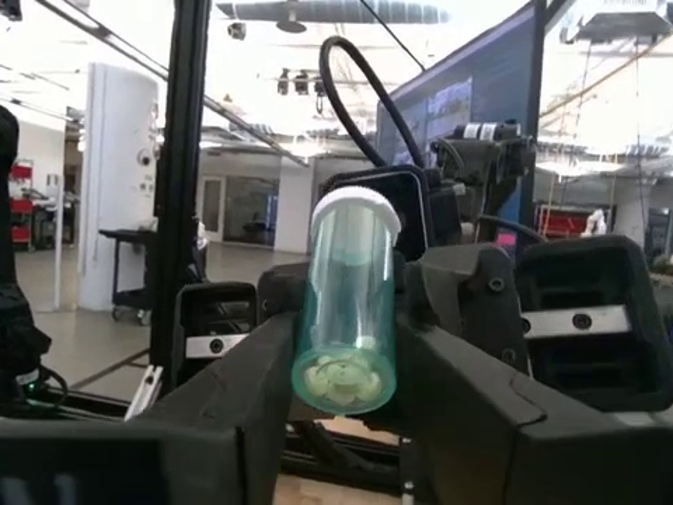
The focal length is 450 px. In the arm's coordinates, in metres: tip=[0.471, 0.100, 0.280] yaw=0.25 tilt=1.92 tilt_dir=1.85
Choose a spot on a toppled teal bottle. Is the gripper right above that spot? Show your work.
Toppled teal bottle: at (345, 359)
Spot straight below the gripper: (349, 331)
Gap right in the image ≈ -0.002 m
Gap up in the image ≈ -0.020 m
Image right, in the arm's axes = (cos(yaw), sin(yaw)) = (cos(0.25), sin(0.25)) = (0.969, 0.247)
Image up, in the arm's axes = (-sin(yaw), cos(yaw)) = (-0.247, 0.969)
Move = gap right * image right + gap up * image up = -0.002 * (0.969, 0.247) + (-0.020) * (-0.247, 0.969) = (0.003, -0.020) m
Target = tip + move = (0.471, 0.100) + (0.003, -0.020) = (0.474, 0.080) m
Distance to move = sqrt(0.003^2 + (-0.020)^2) = 0.02022 m
Lined up (within 0.02 m)? 0.02022 >= 0.02, so no
